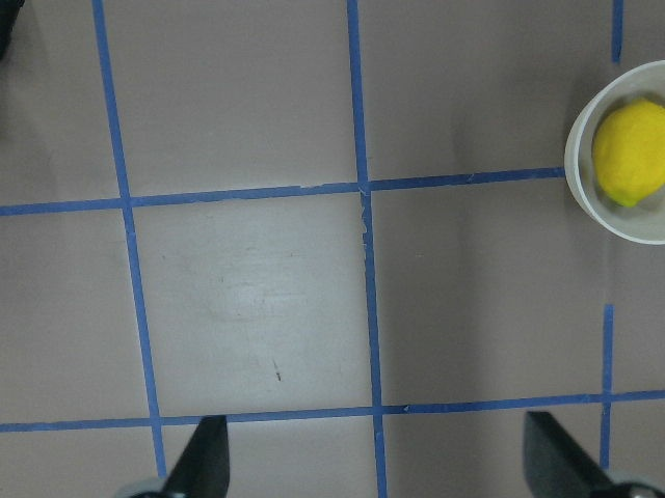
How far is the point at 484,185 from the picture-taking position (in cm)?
47.3

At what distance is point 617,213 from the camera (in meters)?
0.455

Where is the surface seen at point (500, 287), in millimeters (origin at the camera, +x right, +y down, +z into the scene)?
(167, 38, 489)

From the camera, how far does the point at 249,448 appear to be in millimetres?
527

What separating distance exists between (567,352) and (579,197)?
0.577ft

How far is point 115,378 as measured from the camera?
1.695ft

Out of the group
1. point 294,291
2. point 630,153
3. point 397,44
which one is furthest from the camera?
point 294,291

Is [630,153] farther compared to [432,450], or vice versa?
[432,450]

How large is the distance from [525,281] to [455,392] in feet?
0.450

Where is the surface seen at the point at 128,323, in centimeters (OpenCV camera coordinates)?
(-21.7, 7.6, 50.6)

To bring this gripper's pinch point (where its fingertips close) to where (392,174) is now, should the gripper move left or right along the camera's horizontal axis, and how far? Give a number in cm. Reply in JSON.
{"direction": "right", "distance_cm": 4.4}

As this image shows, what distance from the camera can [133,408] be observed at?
522mm

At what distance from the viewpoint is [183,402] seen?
1.705ft

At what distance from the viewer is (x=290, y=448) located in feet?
1.723

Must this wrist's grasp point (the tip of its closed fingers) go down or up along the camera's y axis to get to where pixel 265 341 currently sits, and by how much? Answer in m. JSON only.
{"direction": "down", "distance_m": 0.038}

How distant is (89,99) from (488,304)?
1.462 feet

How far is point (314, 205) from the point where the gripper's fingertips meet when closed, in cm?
33.8

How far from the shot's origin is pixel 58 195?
486mm

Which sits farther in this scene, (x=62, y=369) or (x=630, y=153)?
(x=62, y=369)

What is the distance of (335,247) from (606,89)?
0.271m

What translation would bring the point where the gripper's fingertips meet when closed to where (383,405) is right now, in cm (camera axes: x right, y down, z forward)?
(3.9, 10.7, 35.4)

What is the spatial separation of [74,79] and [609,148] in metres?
0.501

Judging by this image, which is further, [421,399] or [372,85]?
[421,399]

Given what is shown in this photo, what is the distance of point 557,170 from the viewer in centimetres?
46.9

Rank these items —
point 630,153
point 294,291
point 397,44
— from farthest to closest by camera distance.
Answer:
point 294,291 > point 397,44 > point 630,153

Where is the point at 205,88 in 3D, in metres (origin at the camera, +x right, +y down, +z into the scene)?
(-0.125, -0.157, 0.464)

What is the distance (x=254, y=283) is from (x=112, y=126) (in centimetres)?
20.8
